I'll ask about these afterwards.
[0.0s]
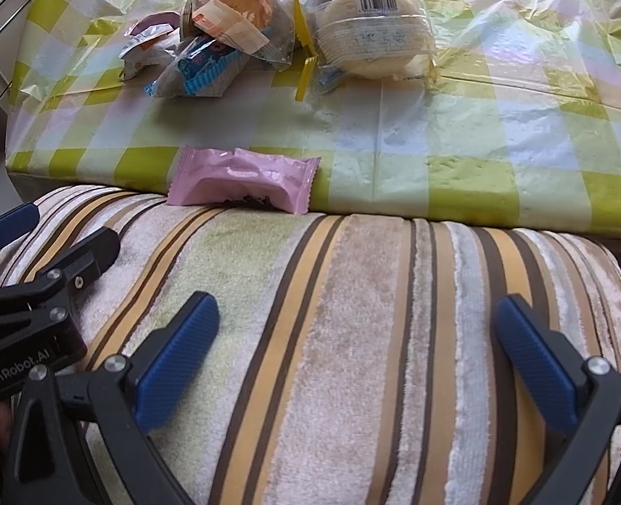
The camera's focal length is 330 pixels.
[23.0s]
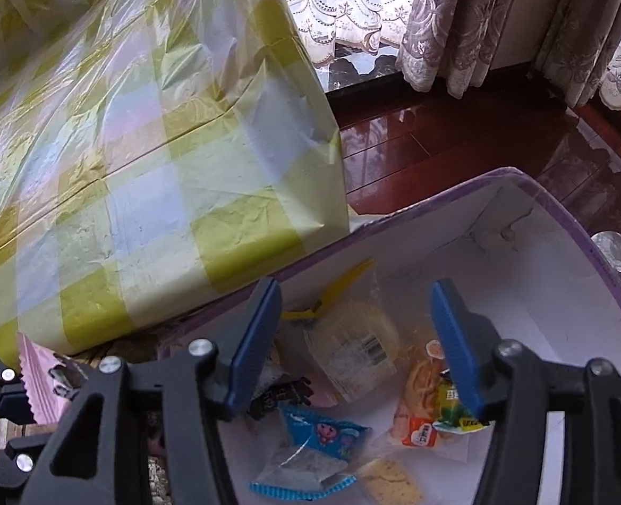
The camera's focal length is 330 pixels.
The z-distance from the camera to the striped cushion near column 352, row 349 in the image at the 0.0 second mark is 103 mm.
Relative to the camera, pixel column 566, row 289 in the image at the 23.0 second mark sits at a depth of 226 mm.
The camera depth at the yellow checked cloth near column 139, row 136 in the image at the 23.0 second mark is 225 mm.
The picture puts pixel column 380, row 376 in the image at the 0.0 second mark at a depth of 96 mm.
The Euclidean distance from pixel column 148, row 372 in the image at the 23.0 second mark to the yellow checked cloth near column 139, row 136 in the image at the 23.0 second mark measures 212 mm.
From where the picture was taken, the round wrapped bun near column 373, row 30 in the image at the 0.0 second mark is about 164 mm away.
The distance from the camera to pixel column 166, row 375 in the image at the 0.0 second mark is 81 mm.
